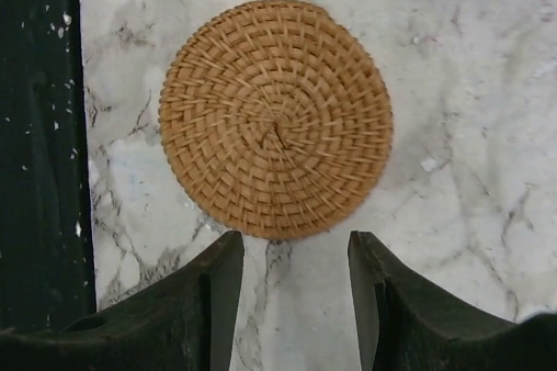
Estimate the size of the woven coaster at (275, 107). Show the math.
True size: about 9.9 cm
Edge pixels: (192, 37), (359, 204)
Size in the image = sqrt((359 - 192)^2 + (204 - 37)^2) = 236 px
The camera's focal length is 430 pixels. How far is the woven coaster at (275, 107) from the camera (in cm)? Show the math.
Distance = focal length * true size / size in the image = 430 * 9.9 / 236 = 18.0 cm
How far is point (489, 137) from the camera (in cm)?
18.5
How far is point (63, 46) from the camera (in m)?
0.182
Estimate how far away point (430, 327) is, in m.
0.066
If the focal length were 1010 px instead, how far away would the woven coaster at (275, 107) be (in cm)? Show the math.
Distance = focal length * true size / size in the image = 1010 * 9.9 / 236 = 42.4 cm
